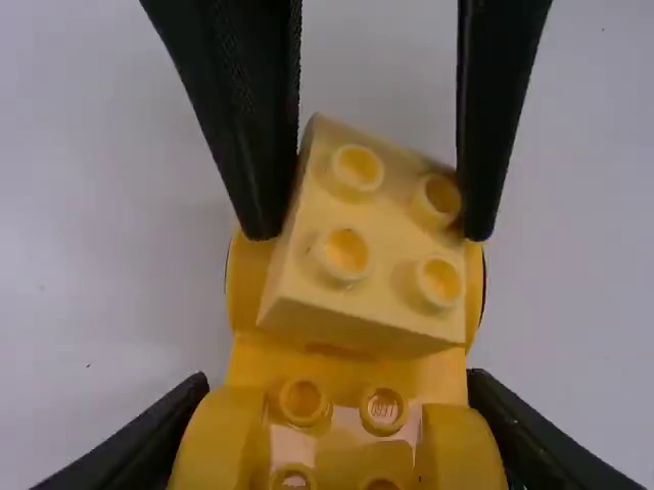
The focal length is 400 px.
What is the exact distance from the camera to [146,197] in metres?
0.14

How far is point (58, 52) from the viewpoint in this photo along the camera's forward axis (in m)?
0.17

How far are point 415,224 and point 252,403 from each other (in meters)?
0.05

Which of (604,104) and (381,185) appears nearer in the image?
(381,185)

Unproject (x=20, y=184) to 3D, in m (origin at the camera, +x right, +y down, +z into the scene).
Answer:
(-0.110, -0.023, 0.138)

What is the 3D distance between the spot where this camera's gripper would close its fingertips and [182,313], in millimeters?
51

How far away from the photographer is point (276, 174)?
0.07 meters

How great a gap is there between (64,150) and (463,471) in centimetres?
16.3

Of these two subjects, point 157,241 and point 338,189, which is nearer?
point 338,189

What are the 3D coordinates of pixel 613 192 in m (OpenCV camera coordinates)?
(0.096, -0.019, 0.136)

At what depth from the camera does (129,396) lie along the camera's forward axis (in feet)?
0.34

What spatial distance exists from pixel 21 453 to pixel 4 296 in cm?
4.7

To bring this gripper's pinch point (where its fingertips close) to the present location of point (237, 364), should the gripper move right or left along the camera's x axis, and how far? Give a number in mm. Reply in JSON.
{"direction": "left", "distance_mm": 21}

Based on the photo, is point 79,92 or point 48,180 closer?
point 48,180

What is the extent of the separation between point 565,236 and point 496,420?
79mm

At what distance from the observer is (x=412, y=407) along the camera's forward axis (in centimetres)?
7.8

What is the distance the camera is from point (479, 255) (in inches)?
3.41

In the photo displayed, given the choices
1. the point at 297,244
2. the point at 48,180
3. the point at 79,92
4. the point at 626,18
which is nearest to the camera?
the point at 297,244

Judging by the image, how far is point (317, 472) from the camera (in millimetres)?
72

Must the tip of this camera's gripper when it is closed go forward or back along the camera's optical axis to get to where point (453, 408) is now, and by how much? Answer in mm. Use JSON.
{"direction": "back", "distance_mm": 21}

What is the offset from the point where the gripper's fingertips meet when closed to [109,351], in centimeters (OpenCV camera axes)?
(-6.2, -0.6, 1.4)

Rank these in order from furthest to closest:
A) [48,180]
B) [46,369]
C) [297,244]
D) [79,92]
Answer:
[79,92], [48,180], [46,369], [297,244]

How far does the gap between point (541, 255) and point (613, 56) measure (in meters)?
0.12

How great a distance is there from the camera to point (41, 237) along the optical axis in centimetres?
12.7

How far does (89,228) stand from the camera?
0.422 feet

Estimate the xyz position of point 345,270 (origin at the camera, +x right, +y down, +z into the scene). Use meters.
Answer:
(0.002, 0.003, 0.064)

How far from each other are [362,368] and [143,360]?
2.51 inches
